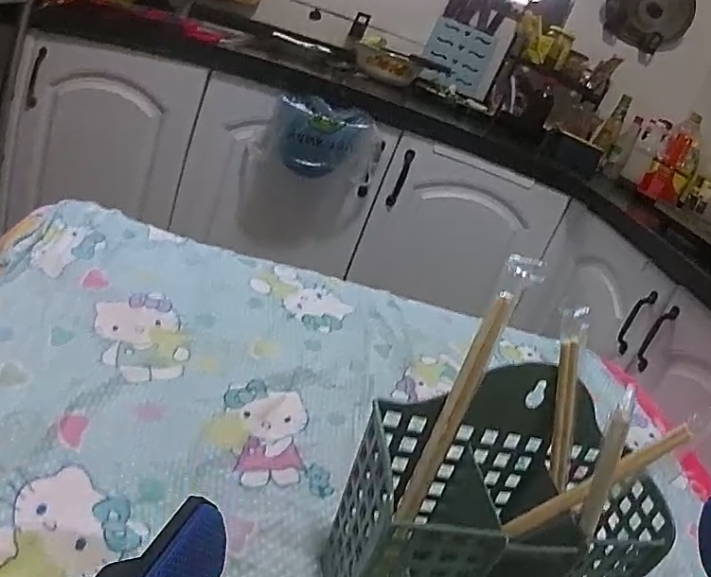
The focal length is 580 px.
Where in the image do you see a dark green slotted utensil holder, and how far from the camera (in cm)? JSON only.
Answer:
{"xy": [498, 533], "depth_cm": 24.9}

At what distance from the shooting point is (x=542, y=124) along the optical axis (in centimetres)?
156.2

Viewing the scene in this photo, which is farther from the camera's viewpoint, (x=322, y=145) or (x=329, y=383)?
(x=322, y=145)

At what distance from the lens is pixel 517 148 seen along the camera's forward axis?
4.035 feet

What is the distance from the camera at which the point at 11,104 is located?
104.2 cm

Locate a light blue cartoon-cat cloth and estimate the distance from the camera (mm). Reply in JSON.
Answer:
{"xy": [77, 406], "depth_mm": 372}

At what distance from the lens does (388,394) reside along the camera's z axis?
1.694ft

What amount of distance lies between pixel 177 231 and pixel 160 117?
24.8cm

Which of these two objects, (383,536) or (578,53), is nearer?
(383,536)

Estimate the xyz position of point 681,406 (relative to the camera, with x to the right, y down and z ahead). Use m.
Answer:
(0.488, 0.173, 0.770)

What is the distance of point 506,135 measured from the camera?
1.392m

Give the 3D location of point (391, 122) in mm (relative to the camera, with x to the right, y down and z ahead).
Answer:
(65, -336, 1150)

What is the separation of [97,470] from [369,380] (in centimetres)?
26.9

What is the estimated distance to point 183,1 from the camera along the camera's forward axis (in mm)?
1343

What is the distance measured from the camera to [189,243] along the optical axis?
66.1 cm

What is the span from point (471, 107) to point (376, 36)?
0.314 meters

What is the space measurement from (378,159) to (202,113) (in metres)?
0.374

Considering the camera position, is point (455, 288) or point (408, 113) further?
point (455, 288)

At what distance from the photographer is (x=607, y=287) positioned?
1.041m
